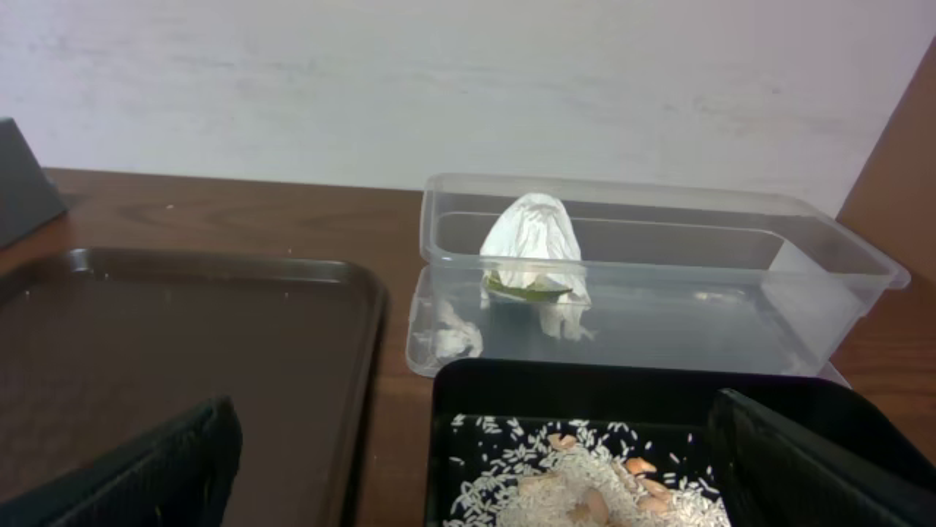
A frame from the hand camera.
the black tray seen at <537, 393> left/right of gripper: right
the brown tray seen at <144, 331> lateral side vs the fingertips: left
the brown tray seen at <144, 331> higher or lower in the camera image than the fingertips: higher
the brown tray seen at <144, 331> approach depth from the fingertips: 9in
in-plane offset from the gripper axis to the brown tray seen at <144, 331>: 9in to the left; 5in down
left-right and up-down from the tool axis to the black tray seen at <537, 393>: 2in to the right; 5in down
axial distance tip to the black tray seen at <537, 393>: 7in
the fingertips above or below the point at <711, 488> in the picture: above
